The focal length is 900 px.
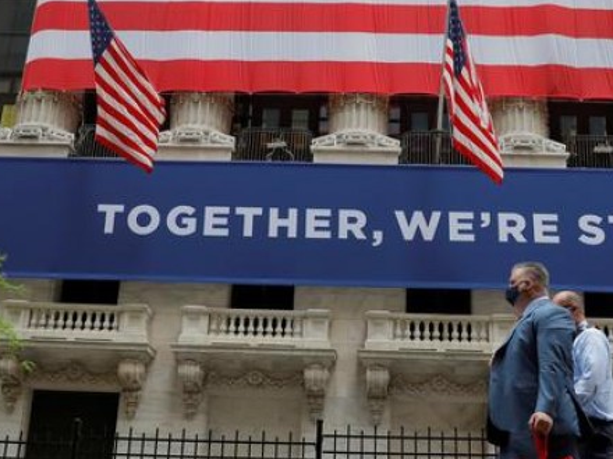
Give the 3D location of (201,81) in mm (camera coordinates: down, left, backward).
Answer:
(-3733, 2608, -23013)

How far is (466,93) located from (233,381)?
926 centimetres

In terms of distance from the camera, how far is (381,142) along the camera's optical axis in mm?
23622

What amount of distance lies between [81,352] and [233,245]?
4.30 metres

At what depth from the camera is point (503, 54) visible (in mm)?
22385

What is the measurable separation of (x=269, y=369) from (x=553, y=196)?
26.4 ft

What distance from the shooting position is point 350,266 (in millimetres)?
21430

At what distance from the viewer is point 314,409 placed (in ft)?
70.3

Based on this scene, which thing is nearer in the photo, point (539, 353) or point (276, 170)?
point (539, 353)

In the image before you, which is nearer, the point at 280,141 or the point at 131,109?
the point at 131,109

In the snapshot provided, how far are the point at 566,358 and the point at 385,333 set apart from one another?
1585 cm

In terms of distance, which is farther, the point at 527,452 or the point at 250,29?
the point at 250,29

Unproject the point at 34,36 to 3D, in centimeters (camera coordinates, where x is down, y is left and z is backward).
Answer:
(-507, 707, -2447)

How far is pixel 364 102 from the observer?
2415cm

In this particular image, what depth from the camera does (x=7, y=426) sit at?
22.2m

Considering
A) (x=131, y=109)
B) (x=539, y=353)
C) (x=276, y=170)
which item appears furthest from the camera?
(x=276, y=170)

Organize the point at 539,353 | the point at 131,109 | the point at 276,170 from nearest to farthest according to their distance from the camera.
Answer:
the point at 539,353, the point at 131,109, the point at 276,170

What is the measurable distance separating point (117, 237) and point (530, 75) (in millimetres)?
10880

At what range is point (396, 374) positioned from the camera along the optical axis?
70.5ft

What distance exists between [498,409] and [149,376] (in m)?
17.1

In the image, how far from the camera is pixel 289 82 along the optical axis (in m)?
22.8

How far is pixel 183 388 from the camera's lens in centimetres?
2168

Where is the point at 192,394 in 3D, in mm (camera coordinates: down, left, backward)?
(3861, 2618, -21626)
